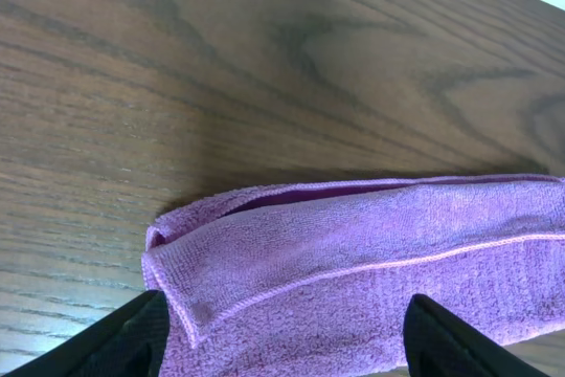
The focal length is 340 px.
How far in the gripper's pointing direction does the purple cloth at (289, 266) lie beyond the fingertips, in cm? approximately 8.7cm
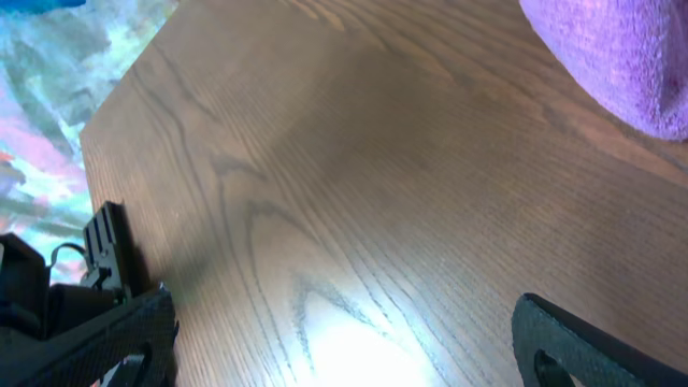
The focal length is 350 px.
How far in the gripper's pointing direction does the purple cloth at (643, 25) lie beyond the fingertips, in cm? approximately 9.5cm
